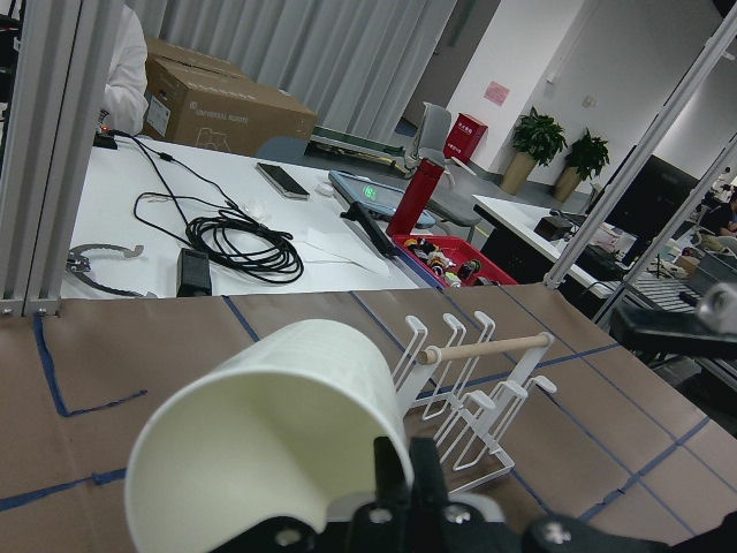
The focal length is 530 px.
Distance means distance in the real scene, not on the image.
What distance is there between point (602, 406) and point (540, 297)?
38.4cm

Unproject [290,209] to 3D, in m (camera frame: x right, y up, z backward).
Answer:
(-0.194, 0.168, -1.284)

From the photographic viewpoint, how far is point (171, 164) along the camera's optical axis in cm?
120.1

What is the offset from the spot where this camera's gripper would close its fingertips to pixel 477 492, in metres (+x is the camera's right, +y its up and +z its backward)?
(0.114, -0.198, -0.478)

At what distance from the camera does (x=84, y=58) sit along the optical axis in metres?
0.435

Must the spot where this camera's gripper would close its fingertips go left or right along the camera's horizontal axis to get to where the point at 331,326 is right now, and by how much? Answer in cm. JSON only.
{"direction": "left", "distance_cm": 2.8}

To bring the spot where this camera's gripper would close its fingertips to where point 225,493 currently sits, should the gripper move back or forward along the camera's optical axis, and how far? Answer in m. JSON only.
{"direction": "forward", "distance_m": 0.022}

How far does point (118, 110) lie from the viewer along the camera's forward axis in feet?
4.678

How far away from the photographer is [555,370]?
1009 millimetres

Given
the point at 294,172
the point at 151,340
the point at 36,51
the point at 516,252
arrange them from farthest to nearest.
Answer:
the point at 516,252 > the point at 294,172 > the point at 151,340 > the point at 36,51

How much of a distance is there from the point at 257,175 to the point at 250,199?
175 mm

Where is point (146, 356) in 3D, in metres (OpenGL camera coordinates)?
(-0.245, -0.085, -0.584)

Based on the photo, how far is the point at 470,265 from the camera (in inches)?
54.30

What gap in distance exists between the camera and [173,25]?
3.307 m

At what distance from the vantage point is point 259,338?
69.8 cm

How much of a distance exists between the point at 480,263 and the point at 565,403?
613 mm

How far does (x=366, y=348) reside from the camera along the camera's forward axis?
203mm

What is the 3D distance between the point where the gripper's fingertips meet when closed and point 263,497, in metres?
0.065

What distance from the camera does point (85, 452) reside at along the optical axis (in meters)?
0.461

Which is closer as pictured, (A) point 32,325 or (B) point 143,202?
(A) point 32,325

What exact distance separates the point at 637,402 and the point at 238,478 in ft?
3.427

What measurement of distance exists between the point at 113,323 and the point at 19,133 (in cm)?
23.5

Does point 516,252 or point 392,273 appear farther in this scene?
point 516,252

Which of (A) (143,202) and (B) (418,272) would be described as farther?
(B) (418,272)

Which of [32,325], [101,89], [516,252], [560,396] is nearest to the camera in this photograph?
[101,89]

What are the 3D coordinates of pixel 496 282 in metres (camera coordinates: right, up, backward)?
(0.328, -0.010, -1.394)

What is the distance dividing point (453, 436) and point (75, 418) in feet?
1.461
